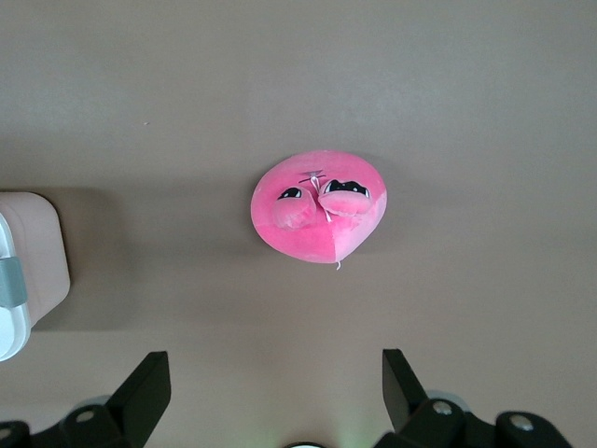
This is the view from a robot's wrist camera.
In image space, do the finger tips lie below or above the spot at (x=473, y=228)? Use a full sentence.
The finger tips appear below the spot at (x=473, y=228) in the image.
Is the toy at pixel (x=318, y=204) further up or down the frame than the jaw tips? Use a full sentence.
The toy at pixel (x=318, y=204) is further up in the frame.
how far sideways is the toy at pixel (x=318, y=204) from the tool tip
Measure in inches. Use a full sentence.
The lateral move that lines the hand up with the toy at pixel (x=318, y=204) is 1.3 in to the right.
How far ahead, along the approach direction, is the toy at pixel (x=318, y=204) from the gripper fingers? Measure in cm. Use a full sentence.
The gripper's remaining advance to be level with the toy at pixel (x=318, y=204) is 26.2 cm.
